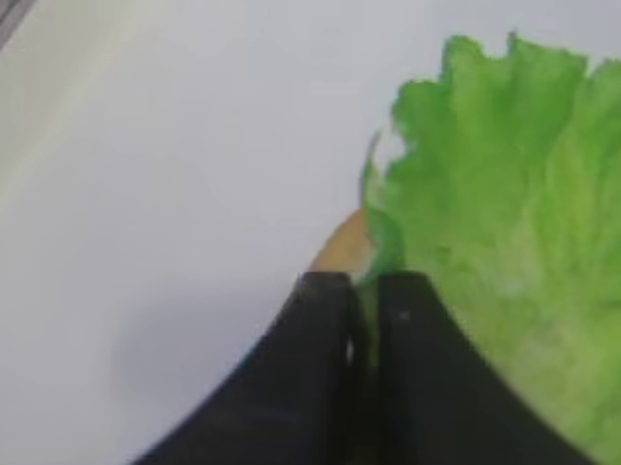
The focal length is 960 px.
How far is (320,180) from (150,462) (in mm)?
187

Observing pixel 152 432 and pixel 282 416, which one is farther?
pixel 152 432

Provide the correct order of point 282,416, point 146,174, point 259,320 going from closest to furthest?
point 282,416 < point 259,320 < point 146,174

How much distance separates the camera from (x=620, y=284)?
0.156 metres

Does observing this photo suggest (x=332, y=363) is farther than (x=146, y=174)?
No

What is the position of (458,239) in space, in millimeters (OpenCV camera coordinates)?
(23, 1, 150)

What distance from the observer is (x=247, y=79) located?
0.280 meters

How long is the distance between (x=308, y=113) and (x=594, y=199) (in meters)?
0.122

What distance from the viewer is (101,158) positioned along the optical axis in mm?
302

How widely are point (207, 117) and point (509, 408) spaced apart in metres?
0.212

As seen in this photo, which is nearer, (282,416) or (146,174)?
(282,416)

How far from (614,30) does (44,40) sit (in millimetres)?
172

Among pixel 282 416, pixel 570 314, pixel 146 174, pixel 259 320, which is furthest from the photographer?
pixel 146 174

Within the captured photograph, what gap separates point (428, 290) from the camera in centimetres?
11.2

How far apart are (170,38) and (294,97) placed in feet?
0.173

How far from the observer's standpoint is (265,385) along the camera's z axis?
90 millimetres

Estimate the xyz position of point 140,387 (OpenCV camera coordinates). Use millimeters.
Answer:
(-47, 42, 275)

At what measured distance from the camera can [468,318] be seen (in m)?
0.148

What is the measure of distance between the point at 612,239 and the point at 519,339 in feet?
0.081

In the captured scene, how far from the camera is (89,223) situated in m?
0.298

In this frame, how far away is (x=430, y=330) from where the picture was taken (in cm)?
10.0

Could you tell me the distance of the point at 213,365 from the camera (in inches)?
10.41

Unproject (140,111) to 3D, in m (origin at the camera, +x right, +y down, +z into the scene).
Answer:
(-0.052, -0.038, 0.298)
